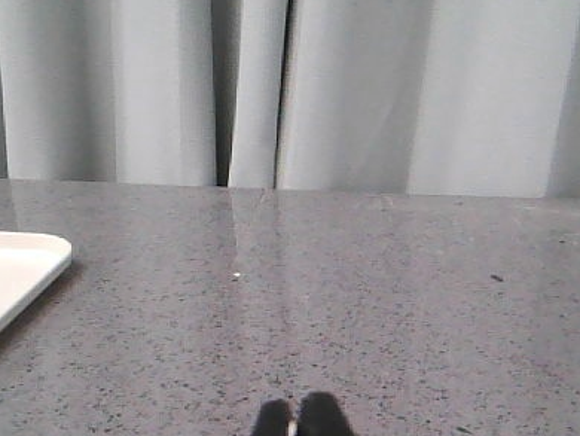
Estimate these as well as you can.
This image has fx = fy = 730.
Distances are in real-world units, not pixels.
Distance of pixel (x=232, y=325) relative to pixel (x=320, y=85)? 291 mm.
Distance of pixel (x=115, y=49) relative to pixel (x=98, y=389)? 402 mm.
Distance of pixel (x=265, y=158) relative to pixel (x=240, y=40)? 101 mm.
